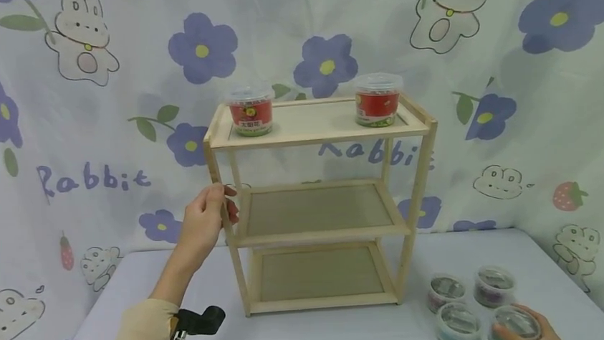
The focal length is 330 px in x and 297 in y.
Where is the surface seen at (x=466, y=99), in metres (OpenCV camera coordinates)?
(0.299, -0.142, 0.622)

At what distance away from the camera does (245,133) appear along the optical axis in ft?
1.505

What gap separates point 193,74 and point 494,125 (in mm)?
594

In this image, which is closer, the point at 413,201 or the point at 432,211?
the point at 413,201

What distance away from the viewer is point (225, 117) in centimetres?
51.0

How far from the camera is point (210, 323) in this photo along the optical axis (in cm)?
39.0

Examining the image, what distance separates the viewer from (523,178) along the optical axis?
72.0 centimetres

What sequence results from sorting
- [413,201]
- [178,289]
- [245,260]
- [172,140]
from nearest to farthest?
[178,289]
[413,201]
[172,140]
[245,260]

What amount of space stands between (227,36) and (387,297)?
611mm

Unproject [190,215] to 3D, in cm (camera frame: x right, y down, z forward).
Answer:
(-15.0, 6.8, 44.2)

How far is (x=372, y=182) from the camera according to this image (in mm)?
711

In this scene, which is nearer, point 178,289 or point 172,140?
point 178,289

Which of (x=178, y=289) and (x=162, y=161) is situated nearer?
(x=178, y=289)

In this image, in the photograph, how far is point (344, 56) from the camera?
0.591 m

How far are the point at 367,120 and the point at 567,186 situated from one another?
0.512 m

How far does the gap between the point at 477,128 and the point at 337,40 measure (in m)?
0.358

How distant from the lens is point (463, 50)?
0.602 metres

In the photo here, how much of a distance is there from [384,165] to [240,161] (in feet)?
0.951

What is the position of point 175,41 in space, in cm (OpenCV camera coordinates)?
(-21.1, -23.7, 55.6)

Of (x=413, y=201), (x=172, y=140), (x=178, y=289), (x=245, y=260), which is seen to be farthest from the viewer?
(x=245, y=260)

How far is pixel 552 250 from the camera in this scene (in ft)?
2.596

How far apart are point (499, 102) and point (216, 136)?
544mm

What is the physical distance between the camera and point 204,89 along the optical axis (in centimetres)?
60.7
